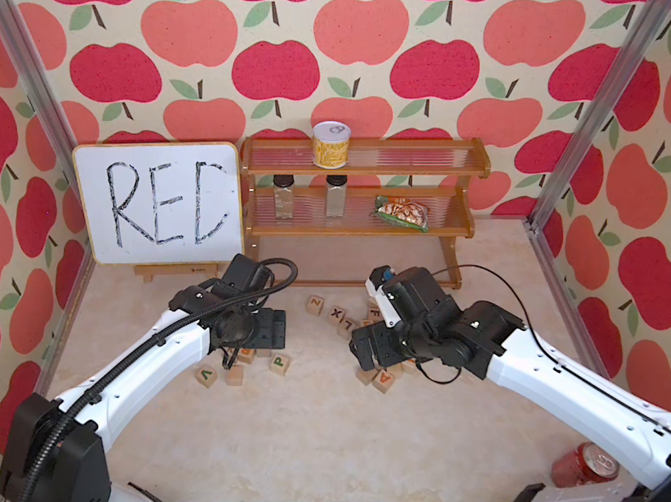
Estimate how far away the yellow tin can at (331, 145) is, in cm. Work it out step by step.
True size ≈ 9.9 cm
Edges: (331, 120), (331, 170)
Size in the image = 170 - 120 = 50 px
Focal length ≈ 460 px
Depth = focal length × true size / size in the image = 460 × 9.9 / 50 = 91.1 cm
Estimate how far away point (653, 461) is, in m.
0.417
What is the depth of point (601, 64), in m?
0.940
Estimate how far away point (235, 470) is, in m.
0.831
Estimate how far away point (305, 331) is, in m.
1.013
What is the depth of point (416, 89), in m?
1.004
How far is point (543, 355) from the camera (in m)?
0.502
